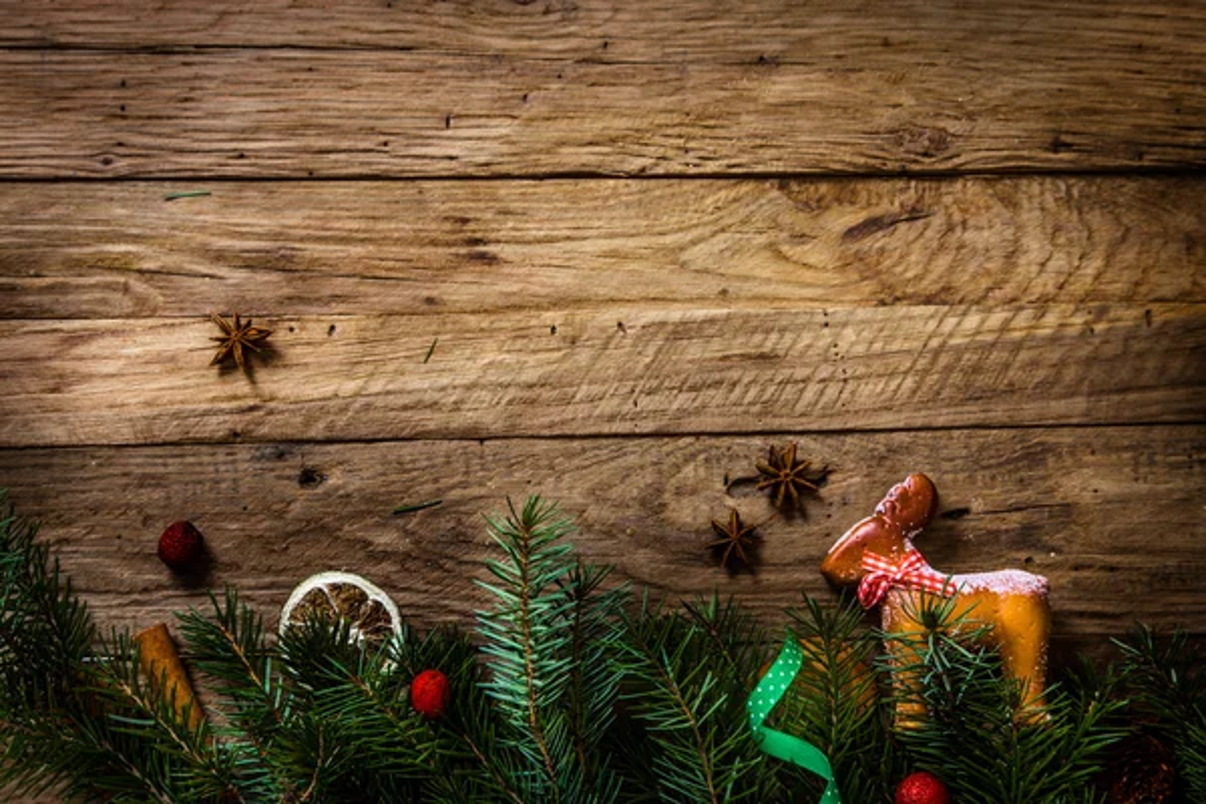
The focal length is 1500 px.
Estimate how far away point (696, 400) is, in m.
0.645
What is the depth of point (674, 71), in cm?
65.7
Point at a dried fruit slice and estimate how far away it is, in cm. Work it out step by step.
Location: (344, 606)
Endpoints: (290, 595), (400, 618)
Size in the image = sqrt((400 - 290)^2 + (618 - 595)^2) = 112 px
Actual size: about 4.7 cm
Distance = focal length * actual size / size in the image = 1500 * 4.7 / 112 = 62.9 cm
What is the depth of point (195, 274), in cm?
65.1
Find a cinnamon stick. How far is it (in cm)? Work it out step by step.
Location: (167, 670)
Endpoints: (147, 630), (197, 724)
Size in the image = sqrt((197 - 147)^2 + (724 - 630)^2) = 106 px
Actual size: about 4.4 cm
Distance = focal length * actual size / size in the image = 1500 * 4.4 / 106 = 62.3 cm
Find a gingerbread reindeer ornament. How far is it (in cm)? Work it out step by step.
Location: (913, 577)
Endpoints: (853, 527), (1046, 660)
Size in the image = sqrt((1046 - 853)^2 + (660 - 527)^2) = 234 px
Actual size: about 9.5 cm
Distance = focal length * actual size / size in the image = 1500 * 9.5 / 234 = 60.9 cm
